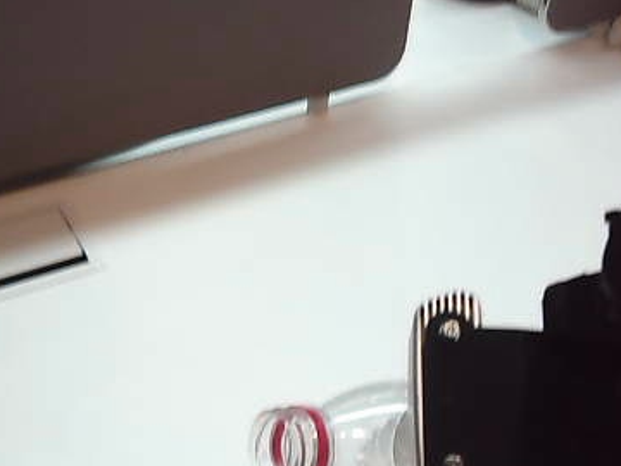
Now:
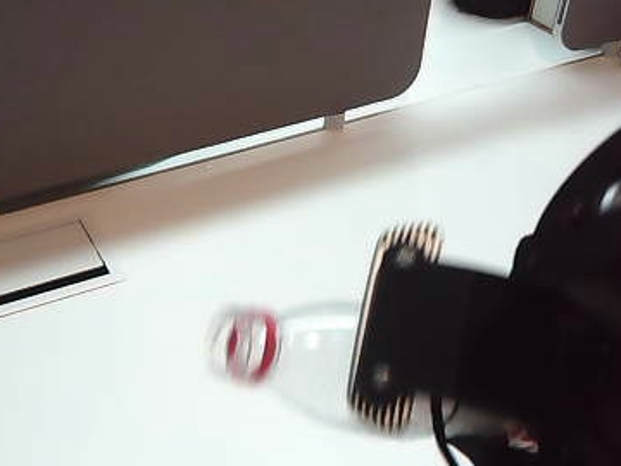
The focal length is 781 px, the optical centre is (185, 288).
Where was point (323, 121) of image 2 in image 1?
[306, 105]
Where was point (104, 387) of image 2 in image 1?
[83, 379]
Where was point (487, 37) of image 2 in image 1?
[471, 18]
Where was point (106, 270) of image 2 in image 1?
[85, 258]
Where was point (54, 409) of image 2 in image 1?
[31, 402]
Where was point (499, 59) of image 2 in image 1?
[484, 43]
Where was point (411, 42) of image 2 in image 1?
[396, 24]
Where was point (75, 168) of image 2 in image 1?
[52, 153]
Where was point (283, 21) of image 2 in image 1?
[266, 2]
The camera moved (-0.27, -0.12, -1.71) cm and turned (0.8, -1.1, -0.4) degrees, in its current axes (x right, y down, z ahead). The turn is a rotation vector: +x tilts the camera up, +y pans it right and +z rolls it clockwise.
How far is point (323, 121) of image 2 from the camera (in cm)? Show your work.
Same point in image 1: (306, 105)
Lens distortion: small
Without the rotation = (306, 105) rotated by (-0.8, 1.1, 0.4) degrees = (322, 117)
Parallax in y = 117 - 121 = -4 px, too small to triangulate
Depth by eye ~ 90.1 cm
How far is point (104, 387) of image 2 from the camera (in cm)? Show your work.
Same point in image 1: (83, 379)
Lens distortion: small
Without the rotation = (83, 379) rotated by (-0.8, 1.1, 0.4) degrees = (97, 389)
Parallax in x = 97 - 104 = -7 px, too small to triangulate
Depth by eye ~ 60.2 cm
